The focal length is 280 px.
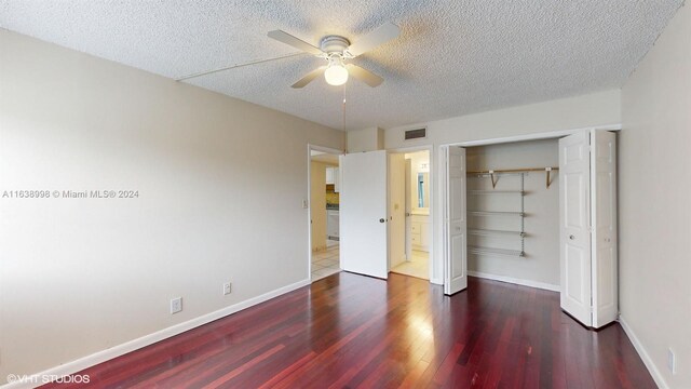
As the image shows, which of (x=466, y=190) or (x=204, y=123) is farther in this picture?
(x=466, y=190)

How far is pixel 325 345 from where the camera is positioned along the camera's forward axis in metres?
2.49

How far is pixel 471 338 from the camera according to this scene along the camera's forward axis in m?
2.58

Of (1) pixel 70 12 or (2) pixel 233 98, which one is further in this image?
(2) pixel 233 98

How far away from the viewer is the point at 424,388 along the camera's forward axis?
1.93 m

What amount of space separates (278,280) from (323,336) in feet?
4.10

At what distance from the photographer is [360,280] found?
170 inches

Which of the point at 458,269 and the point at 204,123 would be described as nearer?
the point at 204,123

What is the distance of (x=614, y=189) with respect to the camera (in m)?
2.85

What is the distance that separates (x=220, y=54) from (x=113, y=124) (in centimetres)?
106

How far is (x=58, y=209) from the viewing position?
6.79ft

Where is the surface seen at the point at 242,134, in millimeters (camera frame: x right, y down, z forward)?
(-1178, -685, 3246)

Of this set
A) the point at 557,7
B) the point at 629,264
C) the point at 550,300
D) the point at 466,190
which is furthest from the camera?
the point at 466,190

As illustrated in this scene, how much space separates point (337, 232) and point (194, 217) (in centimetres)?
479

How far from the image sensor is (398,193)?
4.99 meters

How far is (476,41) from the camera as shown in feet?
6.54

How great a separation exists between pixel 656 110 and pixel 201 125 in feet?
12.4

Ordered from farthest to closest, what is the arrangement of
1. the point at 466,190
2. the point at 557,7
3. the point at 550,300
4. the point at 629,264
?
the point at 466,190 > the point at 550,300 > the point at 629,264 > the point at 557,7

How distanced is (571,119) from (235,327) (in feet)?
13.9

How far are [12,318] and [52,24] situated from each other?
6.35 feet

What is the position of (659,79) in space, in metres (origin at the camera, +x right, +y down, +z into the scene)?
(2.16, -0.79, 1.96)

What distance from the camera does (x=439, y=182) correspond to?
12.5 feet

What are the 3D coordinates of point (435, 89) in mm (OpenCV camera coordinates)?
(921, -1075, 2902)
